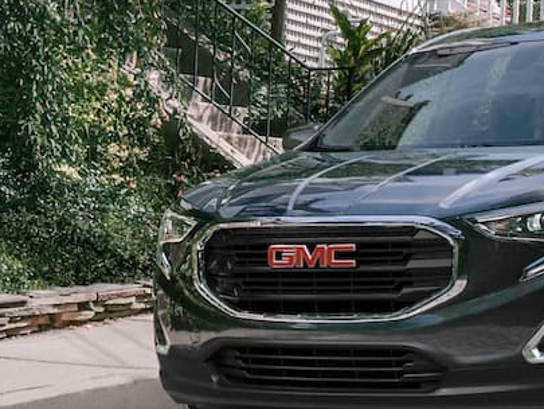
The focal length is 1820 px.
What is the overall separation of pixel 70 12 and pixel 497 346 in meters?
5.07

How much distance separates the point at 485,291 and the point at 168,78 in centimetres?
589

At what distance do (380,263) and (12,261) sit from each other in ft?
14.3

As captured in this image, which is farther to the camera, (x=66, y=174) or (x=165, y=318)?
(x=66, y=174)

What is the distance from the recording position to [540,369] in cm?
679

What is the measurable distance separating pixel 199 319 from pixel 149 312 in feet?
13.8

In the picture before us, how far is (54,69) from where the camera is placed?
1107 cm

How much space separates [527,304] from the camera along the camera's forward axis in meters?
6.75

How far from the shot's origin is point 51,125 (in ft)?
36.5

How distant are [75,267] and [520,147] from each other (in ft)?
14.9

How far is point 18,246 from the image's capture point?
11.4m

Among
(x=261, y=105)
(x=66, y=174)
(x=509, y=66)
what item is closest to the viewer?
(x=509, y=66)

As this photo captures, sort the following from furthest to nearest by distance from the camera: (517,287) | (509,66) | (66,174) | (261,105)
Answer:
(261,105)
(66,174)
(509,66)
(517,287)

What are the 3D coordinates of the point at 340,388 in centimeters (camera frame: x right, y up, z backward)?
(26, -71, -702)

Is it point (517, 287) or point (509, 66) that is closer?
point (517, 287)

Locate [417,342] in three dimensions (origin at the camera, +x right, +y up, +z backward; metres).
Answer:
(0.54, -0.51, -6.80)

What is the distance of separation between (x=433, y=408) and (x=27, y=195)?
551 centimetres

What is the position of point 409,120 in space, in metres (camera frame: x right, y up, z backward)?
(0.62, 0.38, -8.30)

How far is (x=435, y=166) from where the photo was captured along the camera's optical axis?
735 centimetres

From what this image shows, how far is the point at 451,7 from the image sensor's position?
23554mm

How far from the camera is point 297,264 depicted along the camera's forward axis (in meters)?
7.03

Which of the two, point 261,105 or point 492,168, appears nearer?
point 492,168

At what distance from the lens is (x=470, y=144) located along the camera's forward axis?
7.87 meters
